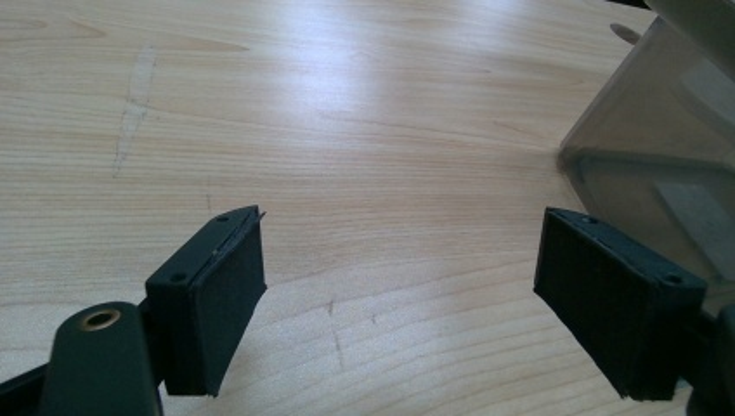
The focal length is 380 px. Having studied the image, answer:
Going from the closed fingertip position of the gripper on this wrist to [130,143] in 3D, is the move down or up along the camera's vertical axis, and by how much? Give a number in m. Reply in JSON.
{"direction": "up", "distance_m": 0.034}

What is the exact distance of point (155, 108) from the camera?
0.174 m

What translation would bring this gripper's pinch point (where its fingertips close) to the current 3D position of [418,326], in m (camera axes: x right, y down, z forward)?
(0.010, 0.040, 0.034)

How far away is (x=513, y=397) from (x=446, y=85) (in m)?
0.191

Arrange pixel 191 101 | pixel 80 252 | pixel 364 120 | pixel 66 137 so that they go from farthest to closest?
pixel 364 120 → pixel 191 101 → pixel 66 137 → pixel 80 252

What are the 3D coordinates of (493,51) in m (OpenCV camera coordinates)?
(0.104, -0.127, 0.305)

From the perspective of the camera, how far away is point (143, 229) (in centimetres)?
13.9

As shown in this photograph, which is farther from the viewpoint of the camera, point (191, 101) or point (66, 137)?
point (191, 101)

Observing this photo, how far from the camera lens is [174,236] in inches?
5.55

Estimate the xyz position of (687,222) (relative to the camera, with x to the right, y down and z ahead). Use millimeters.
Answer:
(193, 9, 223)

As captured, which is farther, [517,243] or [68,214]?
[517,243]

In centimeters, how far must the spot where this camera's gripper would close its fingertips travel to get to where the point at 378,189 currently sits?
7.1

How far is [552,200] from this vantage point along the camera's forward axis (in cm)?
21.4

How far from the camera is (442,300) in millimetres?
157

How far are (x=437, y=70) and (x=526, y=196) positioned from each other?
4.42 inches

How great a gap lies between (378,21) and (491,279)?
21.1 cm

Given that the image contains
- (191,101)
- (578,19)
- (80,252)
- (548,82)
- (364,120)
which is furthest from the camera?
(578,19)

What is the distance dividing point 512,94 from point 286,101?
0.547 feet

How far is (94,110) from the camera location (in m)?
0.164

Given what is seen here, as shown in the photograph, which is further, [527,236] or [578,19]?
[578,19]

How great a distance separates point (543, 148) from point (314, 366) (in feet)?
0.649

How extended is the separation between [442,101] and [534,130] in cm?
6.7

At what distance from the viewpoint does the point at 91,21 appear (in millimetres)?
197

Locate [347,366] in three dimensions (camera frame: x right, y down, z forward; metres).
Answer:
(-0.006, 0.056, 0.131)

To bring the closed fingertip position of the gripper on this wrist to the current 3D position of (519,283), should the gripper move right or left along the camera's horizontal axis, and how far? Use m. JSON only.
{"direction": "right", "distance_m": 0.060}

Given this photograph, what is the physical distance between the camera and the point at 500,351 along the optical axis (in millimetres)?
150

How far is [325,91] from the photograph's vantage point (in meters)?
0.215
